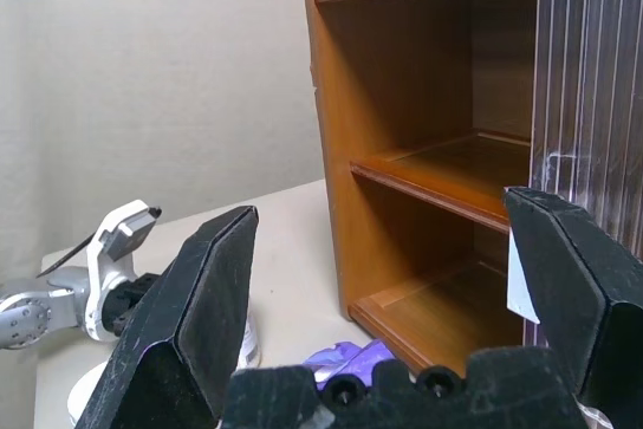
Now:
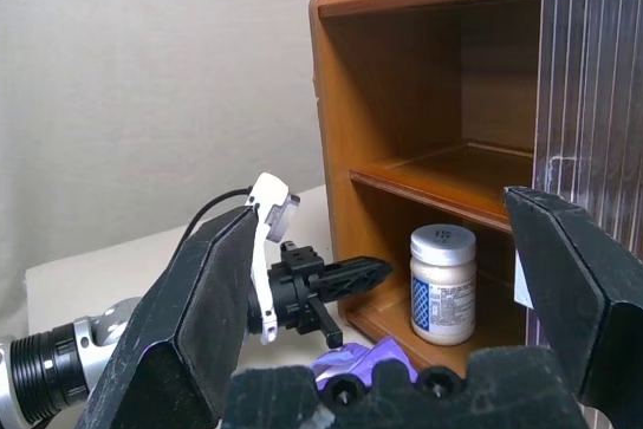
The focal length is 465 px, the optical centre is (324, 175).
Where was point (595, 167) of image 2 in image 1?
[595, 163]
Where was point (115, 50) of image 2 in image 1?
[132, 38]
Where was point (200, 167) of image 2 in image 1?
[218, 154]
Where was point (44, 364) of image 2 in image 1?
moved
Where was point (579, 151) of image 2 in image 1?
[578, 147]
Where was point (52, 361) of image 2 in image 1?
moved
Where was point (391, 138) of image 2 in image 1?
[399, 128]
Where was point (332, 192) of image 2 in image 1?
[332, 185]
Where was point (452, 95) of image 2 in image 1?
[465, 81]
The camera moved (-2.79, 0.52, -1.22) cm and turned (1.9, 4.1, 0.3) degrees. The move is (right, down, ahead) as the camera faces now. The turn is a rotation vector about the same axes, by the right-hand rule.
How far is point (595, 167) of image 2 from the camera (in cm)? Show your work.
In image 1: (595, 163)
Lens distortion: small
With the camera's turn undone = (595, 163) rotated by (-1.9, -4.1, -0.3) degrees = (552, 177)
Disparity in x = 552 - 595 = -43 px
Pixels from centre = 552 - 324 = 228 px
Depth = (focal length * move right - pixels from centre * move ahead) / disparity = (465 * (-2.79) - 228 * (-1.22)) / (-43) = (-1297.35 - (-278.16)) / (-43) = -1019.19 / (-43) = 23.7 cm
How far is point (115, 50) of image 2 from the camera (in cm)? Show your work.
In image 1: (132, 38)
Lens distortion: small
With the camera's turn undone = (132, 38) rotated by (-1.9, -4.1, -0.3) degrees = (93, 52)
Disparity in x = 93 - 115 = -22 px
Pixels from centre = 93 - 324 = -231 px
Depth = (focal length * move right - pixels from centre * move ahead) / disparity = (465 * (-2.79) - (-231) * (-1.22)) / (-22) = (-1297.35 - 281.82) / (-22) = -1579.17 / (-22) = 71.8 cm
